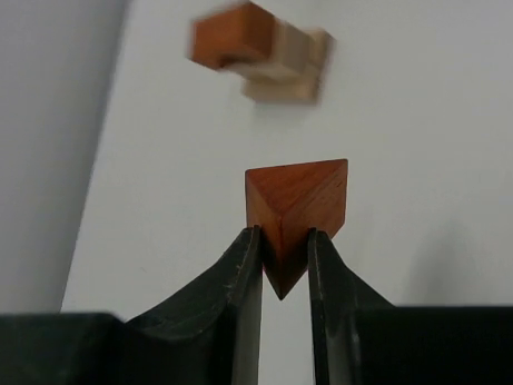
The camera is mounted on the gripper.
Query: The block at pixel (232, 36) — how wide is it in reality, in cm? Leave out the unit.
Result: 3.6
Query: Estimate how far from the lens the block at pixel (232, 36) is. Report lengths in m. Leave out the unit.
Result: 0.280
